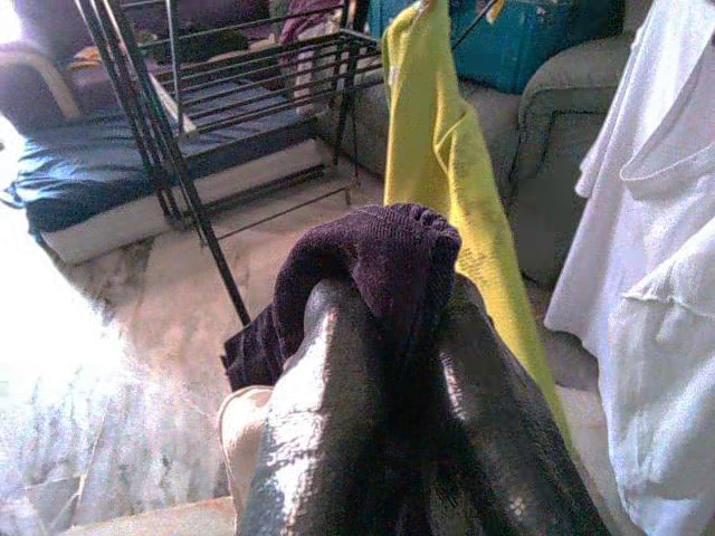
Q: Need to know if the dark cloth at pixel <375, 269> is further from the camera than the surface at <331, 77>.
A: No.
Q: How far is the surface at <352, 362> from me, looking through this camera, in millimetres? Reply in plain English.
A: The camera is separated from the surface at <352, 362> by 61 millimetres.
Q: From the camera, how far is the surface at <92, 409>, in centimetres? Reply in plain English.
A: From the lens, the surface at <92, 409> is about 93.5 centimetres away.
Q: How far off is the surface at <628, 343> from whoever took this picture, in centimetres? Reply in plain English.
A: From the viewpoint of this photo, the surface at <628, 343> is 55.5 centimetres away.
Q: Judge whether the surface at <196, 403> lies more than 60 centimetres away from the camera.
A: Yes.
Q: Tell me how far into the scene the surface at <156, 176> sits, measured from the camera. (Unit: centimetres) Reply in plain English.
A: Seen from the camera, the surface at <156, 176> lies at a depth of 120.9 centimetres.
